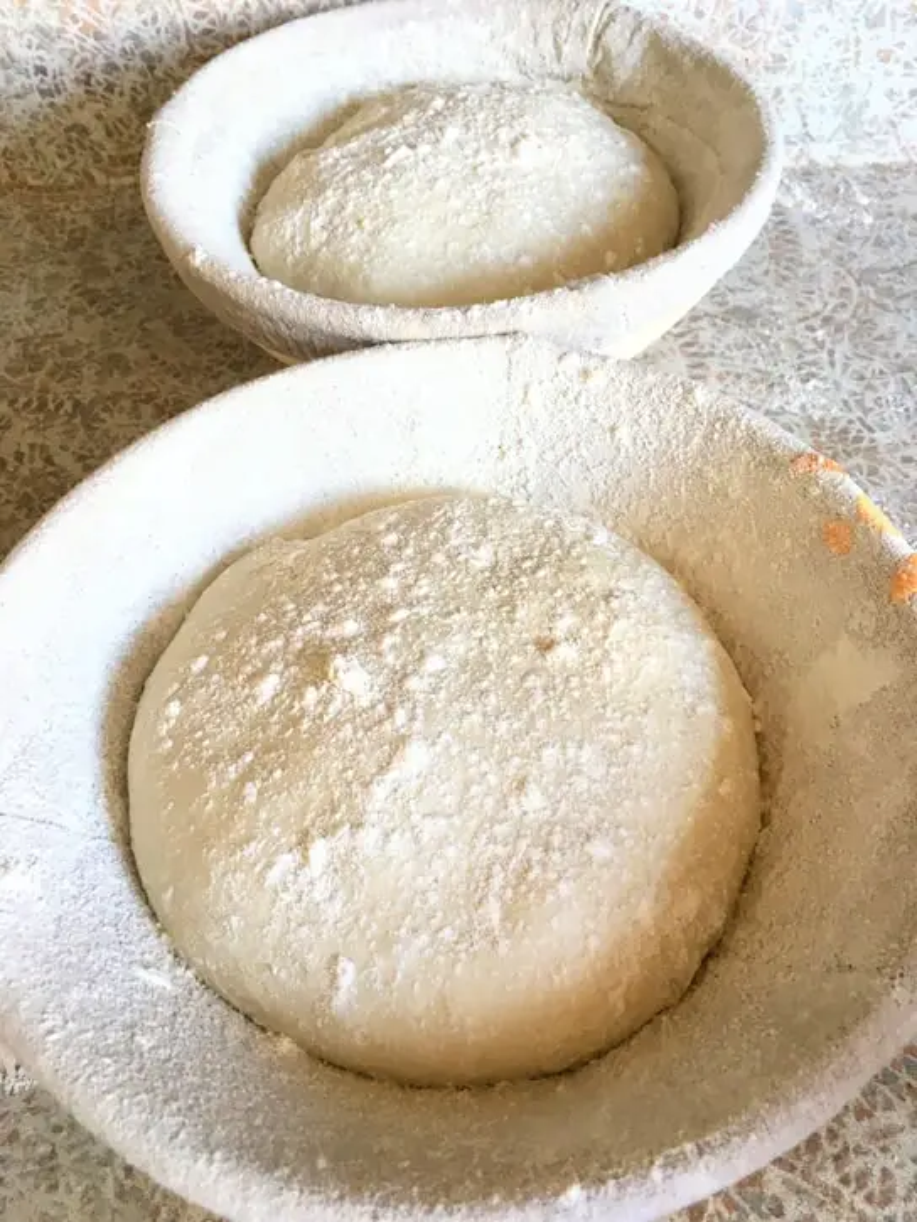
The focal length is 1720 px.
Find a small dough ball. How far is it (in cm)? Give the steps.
Position in the image: (444, 791)
Endpoints: (130, 786), (757, 796)
Span in pixels = sqrt((757 - 130)**2 + (796 - 786)**2) = 627 px
True span ~ 16.5 cm
Distance = focal length * true span / span in pixels = 1720 * 16.5 / 627 = 45.3 cm
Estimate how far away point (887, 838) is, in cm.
42.4
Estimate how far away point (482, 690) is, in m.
0.464
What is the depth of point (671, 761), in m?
0.462
